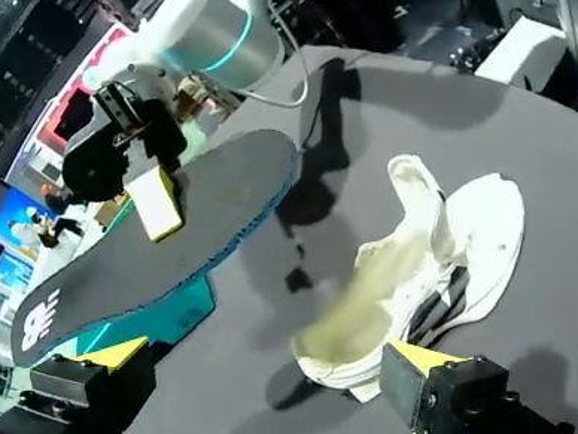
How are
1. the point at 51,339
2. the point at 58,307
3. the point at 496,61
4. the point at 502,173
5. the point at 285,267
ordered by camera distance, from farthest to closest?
the point at 496,61
the point at 285,267
the point at 502,173
the point at 58,307
the point at 51,339

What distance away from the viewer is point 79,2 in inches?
146.45

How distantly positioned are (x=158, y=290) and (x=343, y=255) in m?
0.315

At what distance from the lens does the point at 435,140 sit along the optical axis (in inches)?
16.92

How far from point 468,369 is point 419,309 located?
0.185 meters

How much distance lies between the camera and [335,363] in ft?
0.840

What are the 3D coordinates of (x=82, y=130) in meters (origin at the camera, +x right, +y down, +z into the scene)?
(-0.177, -0.077, 0.223)

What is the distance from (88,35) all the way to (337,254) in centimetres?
623.7

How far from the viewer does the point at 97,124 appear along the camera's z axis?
0.712ft

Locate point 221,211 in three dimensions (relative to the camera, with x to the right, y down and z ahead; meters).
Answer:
(-0.036, -0.003, 0.167)

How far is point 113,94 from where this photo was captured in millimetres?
188

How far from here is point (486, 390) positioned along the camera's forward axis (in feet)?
0.199

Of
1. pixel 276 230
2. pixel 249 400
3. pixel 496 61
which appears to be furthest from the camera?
pixel 496 61

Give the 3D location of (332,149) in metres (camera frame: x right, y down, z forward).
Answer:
(0.080, -0.123, 0.566)

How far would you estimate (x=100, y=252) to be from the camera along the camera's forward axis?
7.26 inches

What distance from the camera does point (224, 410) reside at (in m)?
0.390

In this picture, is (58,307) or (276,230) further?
(276,230)

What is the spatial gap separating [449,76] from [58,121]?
6.372m

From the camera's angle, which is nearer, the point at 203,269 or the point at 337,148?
the point at 203,269

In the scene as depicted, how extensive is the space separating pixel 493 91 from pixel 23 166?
699.8cm

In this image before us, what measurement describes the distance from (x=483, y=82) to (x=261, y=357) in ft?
1.838

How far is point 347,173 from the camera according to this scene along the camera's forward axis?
510 millimetres

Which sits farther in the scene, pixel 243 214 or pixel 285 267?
pixel 285 267
